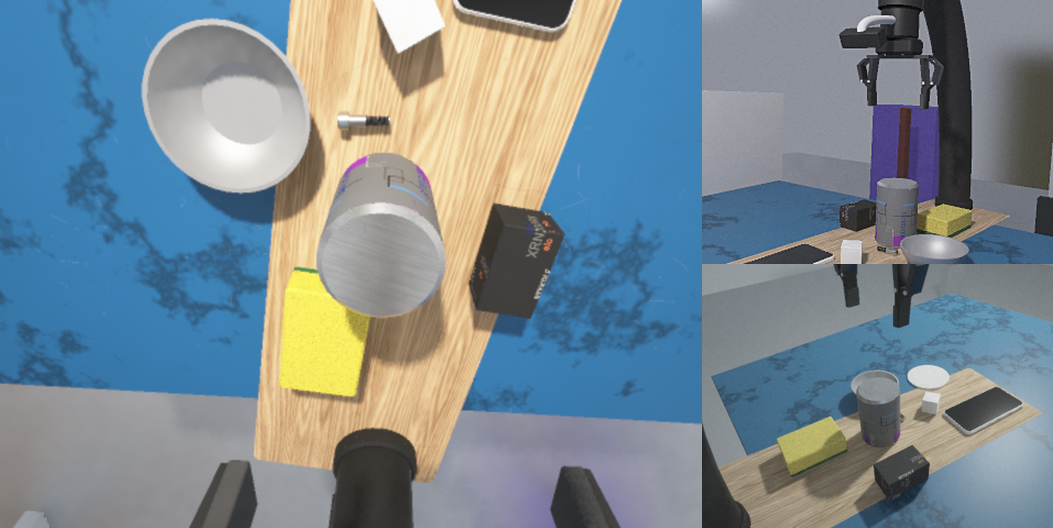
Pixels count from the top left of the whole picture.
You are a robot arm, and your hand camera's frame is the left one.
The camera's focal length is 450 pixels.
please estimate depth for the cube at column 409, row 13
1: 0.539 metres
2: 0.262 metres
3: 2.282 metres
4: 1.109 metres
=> 2: 0.262 metres
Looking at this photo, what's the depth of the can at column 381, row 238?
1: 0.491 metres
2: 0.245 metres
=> 2: 0.245 metres
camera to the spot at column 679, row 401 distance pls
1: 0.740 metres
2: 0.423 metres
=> 2: 0.423 metres
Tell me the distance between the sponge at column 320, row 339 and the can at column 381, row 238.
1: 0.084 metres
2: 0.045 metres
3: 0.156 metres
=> 3: 0.156 metres
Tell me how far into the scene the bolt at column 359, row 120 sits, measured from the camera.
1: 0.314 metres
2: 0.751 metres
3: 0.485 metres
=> 1: 0.314 metres
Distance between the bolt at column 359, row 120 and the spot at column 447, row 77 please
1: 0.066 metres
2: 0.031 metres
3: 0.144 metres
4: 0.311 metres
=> 1: 0.066 metres
